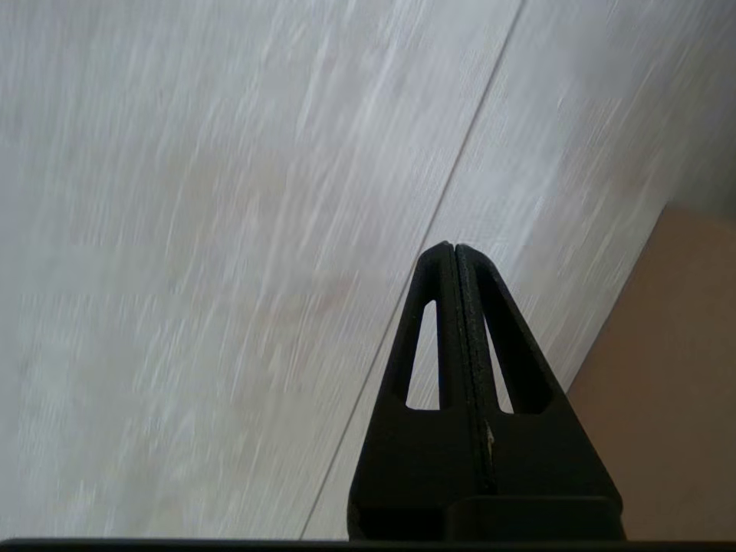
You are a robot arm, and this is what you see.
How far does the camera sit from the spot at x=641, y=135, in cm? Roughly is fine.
Somewhere near 21cm.
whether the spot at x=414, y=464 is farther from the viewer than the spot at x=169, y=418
Nope.
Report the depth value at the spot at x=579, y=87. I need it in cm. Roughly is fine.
It's about 20cm away.
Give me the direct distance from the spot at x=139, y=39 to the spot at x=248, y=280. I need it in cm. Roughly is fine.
They're about 10cm apart.
